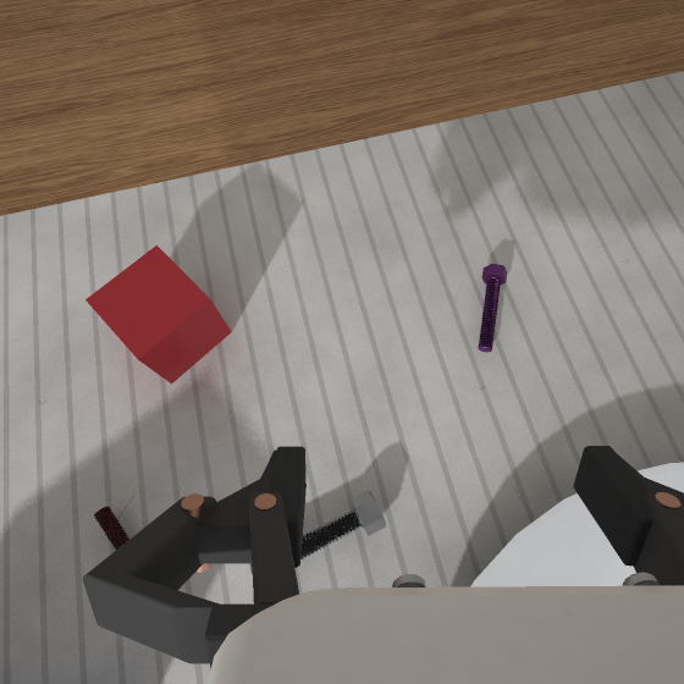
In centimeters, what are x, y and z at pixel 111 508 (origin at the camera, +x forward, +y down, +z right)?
(18.0, 6.5, -9.0)

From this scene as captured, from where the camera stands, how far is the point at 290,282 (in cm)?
21.3

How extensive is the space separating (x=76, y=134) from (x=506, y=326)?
5.110 feet

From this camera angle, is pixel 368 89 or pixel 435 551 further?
pixel 368 89

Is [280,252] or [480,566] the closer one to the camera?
[480,566]

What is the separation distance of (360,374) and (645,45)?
183.0 centimetres

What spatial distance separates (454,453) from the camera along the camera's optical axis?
18.6cm

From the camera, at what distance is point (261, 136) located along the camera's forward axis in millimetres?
1349

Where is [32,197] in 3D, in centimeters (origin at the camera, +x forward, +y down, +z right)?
(128.6, -40.2, -86.0)

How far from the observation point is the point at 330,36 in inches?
58.51

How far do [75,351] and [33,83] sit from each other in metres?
1.691

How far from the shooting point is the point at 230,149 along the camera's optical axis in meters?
1.334

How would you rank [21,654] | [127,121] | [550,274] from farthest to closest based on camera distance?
[127,121] > [550,274] > [21,654]

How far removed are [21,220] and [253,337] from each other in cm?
13.3

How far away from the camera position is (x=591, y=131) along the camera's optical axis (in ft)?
0.791

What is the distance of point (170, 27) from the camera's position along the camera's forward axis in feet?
4.954

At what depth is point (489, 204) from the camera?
0.226m

